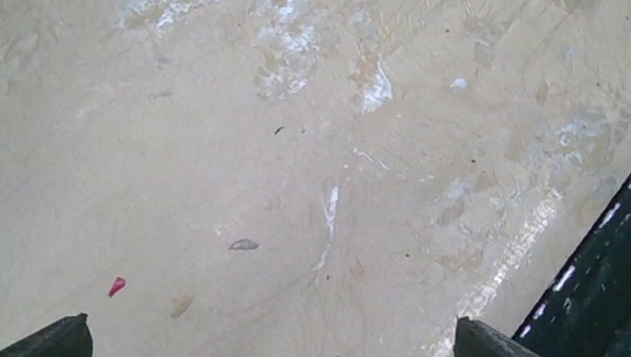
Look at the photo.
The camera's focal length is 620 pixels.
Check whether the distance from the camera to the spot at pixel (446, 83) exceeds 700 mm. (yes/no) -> No.
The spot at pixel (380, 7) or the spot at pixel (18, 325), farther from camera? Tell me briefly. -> That's the spot at pixel (380, 7).
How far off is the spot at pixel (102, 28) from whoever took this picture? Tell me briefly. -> I'd say 336 mm.
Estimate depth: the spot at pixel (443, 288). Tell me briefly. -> That's 330 mm.
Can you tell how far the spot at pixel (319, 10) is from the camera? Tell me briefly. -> 354 mm or so.
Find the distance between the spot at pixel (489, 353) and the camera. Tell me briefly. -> Its depth is about 120 mm.
